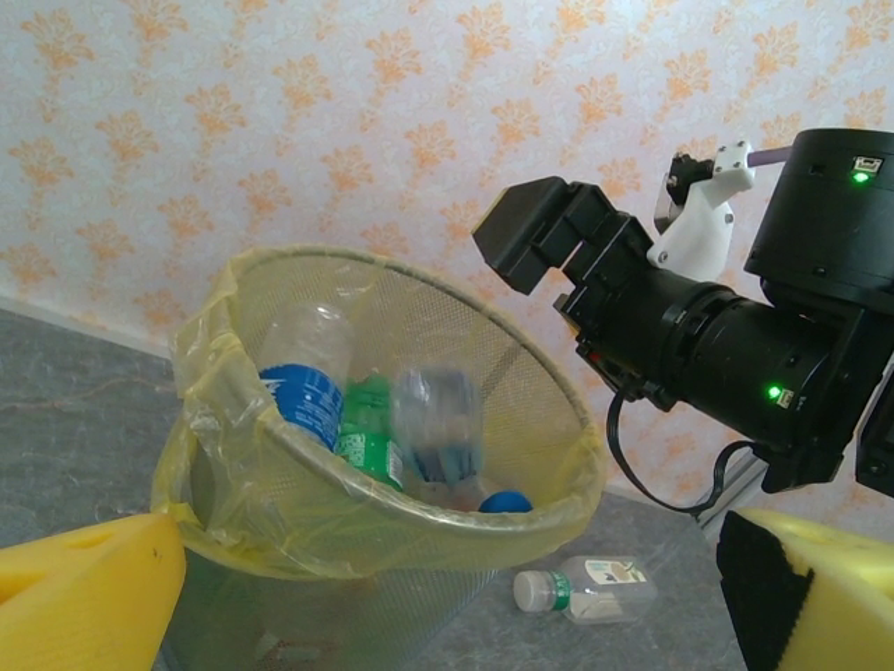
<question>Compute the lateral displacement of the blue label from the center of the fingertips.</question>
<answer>8.3 cm to the left</answer>
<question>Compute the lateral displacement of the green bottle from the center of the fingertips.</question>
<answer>5.3 cm to the left</answer>
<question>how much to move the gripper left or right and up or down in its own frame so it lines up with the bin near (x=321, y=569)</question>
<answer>6.1 cm to the left; 14.7 cm down</answer>
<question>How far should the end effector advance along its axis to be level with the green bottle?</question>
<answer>22.8 cm</answer>
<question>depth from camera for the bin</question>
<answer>26.8 cm</answer>
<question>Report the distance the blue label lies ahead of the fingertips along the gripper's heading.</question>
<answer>21.0 cm</answer>
